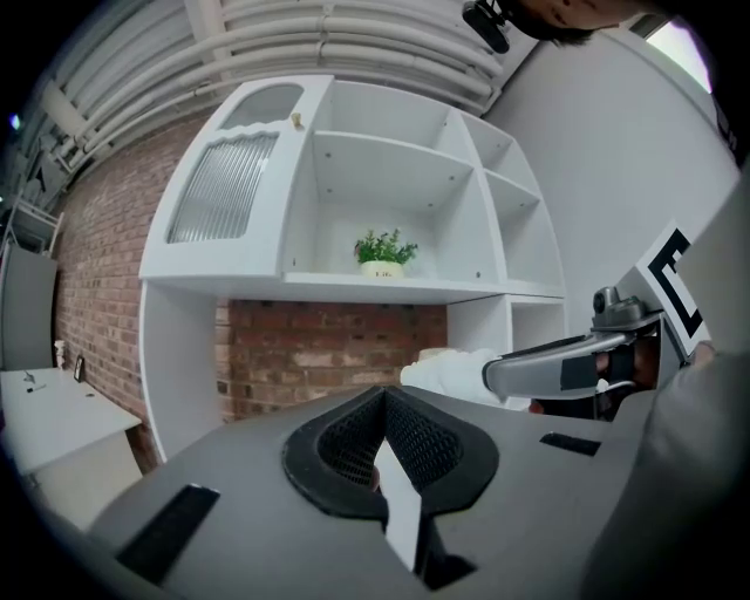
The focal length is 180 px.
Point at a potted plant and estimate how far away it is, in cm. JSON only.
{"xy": [381, 257], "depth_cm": 42.6}
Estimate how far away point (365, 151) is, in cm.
33.1
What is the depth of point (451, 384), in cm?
13.7
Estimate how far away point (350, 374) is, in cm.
52.1
